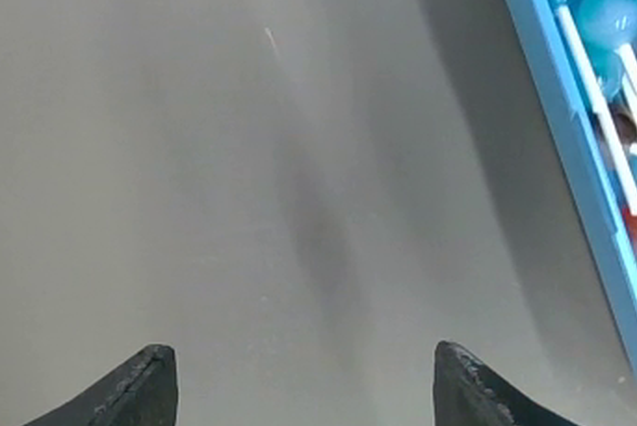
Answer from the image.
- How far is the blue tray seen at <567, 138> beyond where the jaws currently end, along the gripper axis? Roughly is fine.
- 4 cm.
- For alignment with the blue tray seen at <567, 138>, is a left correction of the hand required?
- No.
